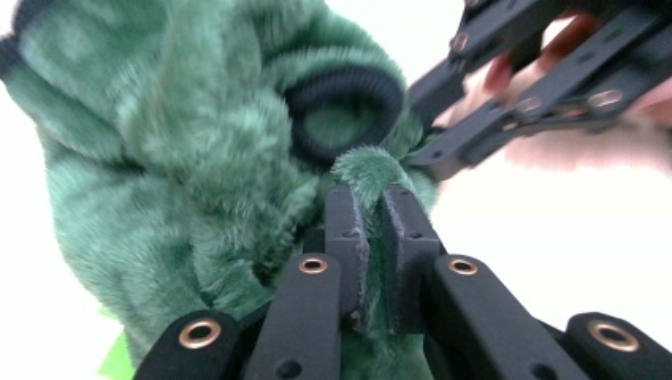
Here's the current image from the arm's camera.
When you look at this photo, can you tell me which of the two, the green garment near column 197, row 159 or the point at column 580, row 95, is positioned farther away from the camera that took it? point at column 580, row 95
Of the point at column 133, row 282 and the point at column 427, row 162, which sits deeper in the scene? point at column 427, row 162
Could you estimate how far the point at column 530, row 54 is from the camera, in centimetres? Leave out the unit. 16.6
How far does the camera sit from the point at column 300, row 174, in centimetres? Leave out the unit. 12.1
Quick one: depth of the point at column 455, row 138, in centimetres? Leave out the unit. 13.2
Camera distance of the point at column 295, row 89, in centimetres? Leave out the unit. 11.3
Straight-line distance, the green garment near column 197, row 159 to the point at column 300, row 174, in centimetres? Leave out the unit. 3.6
